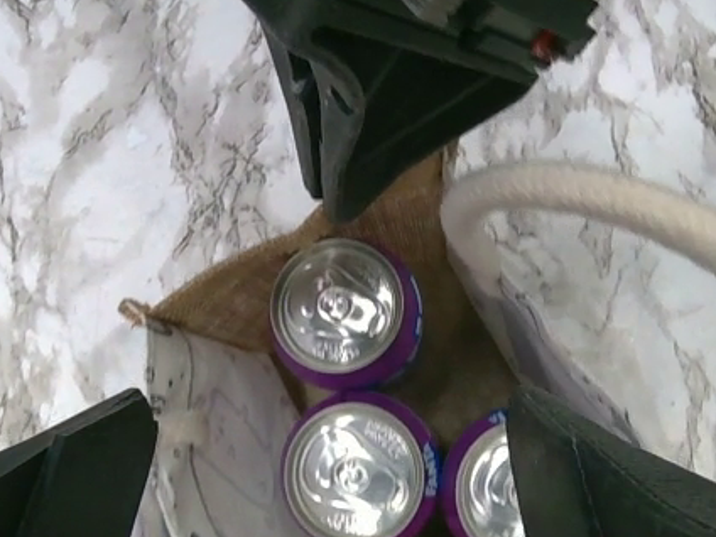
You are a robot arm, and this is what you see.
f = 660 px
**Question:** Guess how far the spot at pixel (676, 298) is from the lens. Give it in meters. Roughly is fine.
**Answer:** 0.36

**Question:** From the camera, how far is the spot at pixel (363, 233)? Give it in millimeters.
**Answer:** 272

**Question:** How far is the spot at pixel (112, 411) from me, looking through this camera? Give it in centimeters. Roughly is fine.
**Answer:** 12

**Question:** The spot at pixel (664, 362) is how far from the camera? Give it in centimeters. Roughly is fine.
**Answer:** 35

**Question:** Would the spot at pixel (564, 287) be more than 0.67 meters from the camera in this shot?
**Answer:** No

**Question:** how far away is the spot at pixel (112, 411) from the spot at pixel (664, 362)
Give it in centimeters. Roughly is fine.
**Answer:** 31

